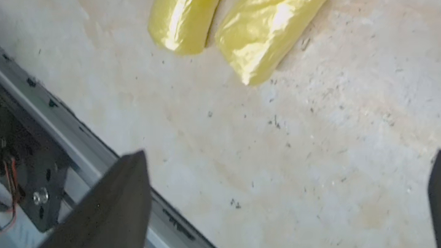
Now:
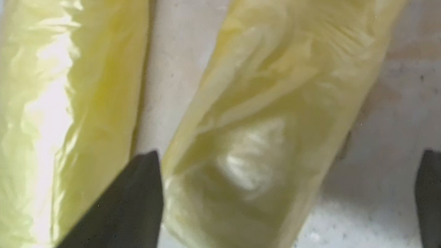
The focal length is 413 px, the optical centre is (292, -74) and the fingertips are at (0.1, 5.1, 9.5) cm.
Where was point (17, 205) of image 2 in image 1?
[164, 21]
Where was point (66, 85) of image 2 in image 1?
out of view
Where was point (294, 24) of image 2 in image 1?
out of view
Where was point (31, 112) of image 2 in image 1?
out of view
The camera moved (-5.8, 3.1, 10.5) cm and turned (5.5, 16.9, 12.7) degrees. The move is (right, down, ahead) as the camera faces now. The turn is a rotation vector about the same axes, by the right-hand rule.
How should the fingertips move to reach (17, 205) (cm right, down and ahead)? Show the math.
In image 1: (164, 21)
Lens distortion: small
Without the rotation = (164, 21) rotated by (-5.5, -16.9, -12.7) degrees = (41, 127)
Parallax in y = 127 - 205 = -78 px
Pixels from centre = 127 - (-74) = 201 px
Depth = (focal length · move down - pixels from centre · move ahead) / parallax = (413 · 3.1 - 201 · 10.5) / (-78) = (1280.3 - 2110.5) / (-78) = -830.2 / (-78) = 10.6 cm
Right of the camera ≈ -7.1 cm
Down from the camera ≈ 6.7 cm
Offset = (right, down, depth) - fingertips = (-7.1, 6.7, 10.6) - (0.1, 5.1, 9.5) = (-7.2, 1.6, 1.1) cm
Would the fingertips close on that exact spot? no
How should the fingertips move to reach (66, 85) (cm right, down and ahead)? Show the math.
In image 1: out of view, so can't triangulate
Depth ≈ 11.4 cm
Right of the camera ≈ -6.3 cm
Down from the camera ≈ 4.1 cm
Offset = (right, down, depth) - fingertips = (-6.3, 4.1, 11.4) - (0.1, 5.1, 9.5) = (-6.4, -1.0, 1.9) cm
Would the fingertips close on that exact spot? no
